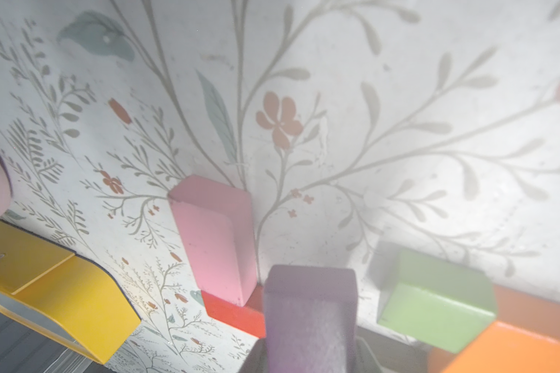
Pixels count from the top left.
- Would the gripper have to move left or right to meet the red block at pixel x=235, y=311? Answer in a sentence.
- For the red block at pixel x=235, y=311, it's left.
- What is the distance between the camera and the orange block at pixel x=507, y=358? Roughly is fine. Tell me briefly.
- About 9 cm.
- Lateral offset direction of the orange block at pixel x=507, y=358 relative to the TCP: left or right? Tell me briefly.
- right
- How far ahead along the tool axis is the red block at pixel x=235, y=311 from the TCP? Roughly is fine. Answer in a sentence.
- I'd say 4 cm.
